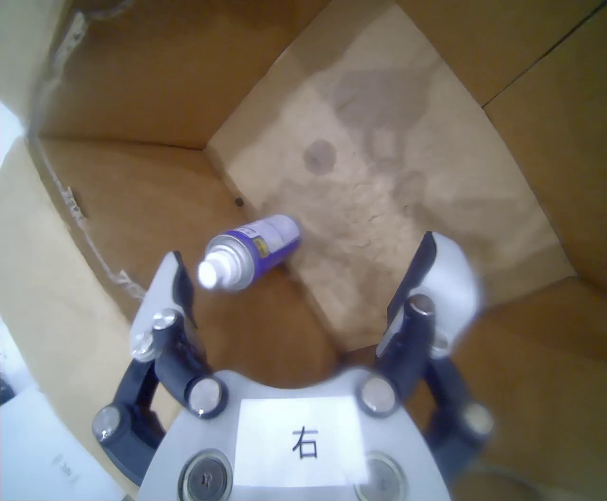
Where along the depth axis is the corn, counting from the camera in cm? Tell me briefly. I can't spot any corn.
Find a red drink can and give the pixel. The camera can't see the red drink can from here.
